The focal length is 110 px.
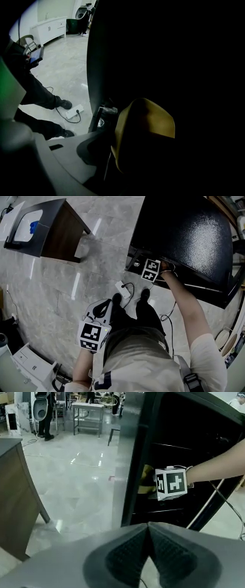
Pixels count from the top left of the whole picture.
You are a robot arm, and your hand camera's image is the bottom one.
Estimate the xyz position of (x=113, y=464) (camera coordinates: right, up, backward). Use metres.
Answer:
(-0.158, 0.428, -1.881)

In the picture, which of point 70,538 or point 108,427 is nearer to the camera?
point 70,538

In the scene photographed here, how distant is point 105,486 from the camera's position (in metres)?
1.471

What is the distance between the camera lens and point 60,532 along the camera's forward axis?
0.979 meters

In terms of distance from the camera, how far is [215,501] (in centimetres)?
38.2

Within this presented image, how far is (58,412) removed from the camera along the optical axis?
8.122 feet

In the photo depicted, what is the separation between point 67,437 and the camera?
8.219 feet

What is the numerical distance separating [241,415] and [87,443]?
8.564 feet

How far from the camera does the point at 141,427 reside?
0.196m

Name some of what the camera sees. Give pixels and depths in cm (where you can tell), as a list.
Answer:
- yellow container (145, 479)
- fridge (170, 440): 32.0 cm

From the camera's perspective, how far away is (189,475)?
0.263 metres

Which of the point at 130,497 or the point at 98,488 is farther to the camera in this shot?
the point at 98,488

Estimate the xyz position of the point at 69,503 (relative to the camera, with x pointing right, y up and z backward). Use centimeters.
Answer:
(-56.3, -15.1, -122.8)

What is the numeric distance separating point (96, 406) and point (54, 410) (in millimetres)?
1132

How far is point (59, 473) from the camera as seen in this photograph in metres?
1.549

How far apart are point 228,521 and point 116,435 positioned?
10.176 feet

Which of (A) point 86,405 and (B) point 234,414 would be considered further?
(A) point 86,405

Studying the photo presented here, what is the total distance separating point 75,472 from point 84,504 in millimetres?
613
